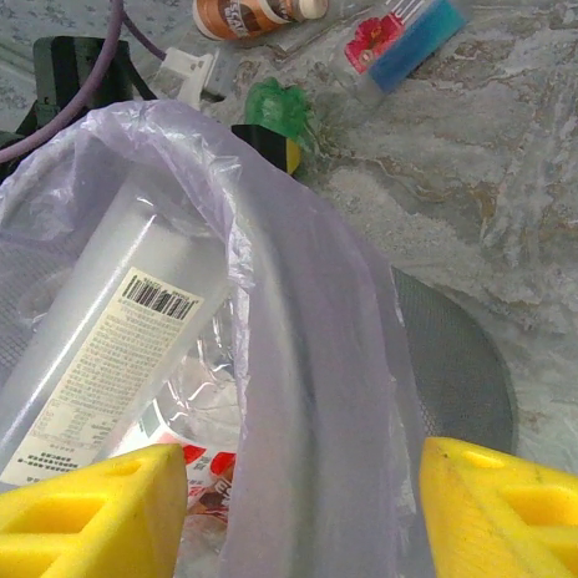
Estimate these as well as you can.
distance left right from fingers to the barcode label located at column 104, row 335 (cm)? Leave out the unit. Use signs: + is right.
-8.0
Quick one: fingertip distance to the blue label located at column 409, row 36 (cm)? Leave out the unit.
40.7
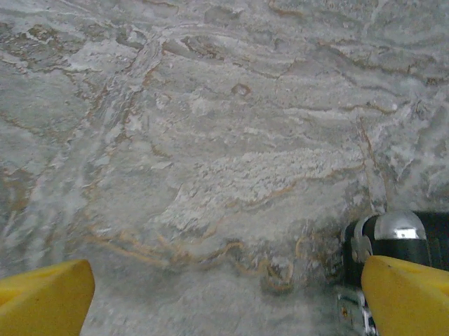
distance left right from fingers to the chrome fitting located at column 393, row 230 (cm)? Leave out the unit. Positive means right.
7.8
